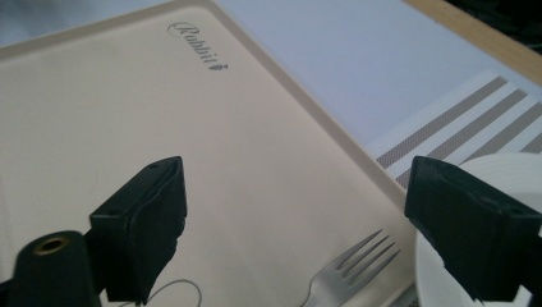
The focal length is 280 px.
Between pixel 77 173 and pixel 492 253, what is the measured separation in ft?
0.839

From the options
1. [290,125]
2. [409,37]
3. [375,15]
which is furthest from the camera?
[375,15]

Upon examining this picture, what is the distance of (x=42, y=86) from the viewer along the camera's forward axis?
0.267 metres

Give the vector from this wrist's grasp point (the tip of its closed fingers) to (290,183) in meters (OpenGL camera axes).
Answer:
(0.008, -0.018, -0.112)

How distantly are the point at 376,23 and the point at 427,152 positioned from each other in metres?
0.203

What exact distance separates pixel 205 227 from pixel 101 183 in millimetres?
90

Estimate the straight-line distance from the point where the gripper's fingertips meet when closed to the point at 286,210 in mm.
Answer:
106

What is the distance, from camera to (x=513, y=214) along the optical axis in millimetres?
62

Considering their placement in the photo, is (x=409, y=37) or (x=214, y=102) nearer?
(x=214, y=102)

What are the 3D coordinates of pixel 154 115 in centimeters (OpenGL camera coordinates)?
(-10.7, 3.4, -25.4)

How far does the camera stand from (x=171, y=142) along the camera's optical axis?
0.239 metres

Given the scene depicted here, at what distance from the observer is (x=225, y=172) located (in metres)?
0.227

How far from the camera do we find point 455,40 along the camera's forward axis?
354 millimetres

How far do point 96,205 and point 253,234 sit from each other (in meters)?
0.119

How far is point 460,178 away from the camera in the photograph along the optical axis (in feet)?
0.254

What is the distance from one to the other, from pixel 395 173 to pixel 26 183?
0.295 meters

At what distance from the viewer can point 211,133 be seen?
9.72 inches

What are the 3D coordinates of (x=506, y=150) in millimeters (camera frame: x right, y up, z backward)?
(221, 3, -258)

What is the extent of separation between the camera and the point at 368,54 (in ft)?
1.074

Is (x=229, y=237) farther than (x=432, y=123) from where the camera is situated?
No

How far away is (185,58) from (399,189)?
0.813 feet

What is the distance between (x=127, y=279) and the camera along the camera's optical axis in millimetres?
64

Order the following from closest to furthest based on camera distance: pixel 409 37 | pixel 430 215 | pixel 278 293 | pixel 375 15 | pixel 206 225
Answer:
1. pixel 430 215
2. pixel 278 293
3. pixel 206 225
4. pixel 409 37
5. pixel 375 15

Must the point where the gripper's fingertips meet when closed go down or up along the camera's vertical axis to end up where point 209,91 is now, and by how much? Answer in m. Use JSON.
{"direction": "up", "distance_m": 0.068}

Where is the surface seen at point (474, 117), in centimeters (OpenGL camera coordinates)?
(20.6, 3.7, -27.9)

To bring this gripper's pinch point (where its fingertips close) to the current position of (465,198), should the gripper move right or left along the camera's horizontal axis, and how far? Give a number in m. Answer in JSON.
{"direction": "right", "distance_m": 0.042}
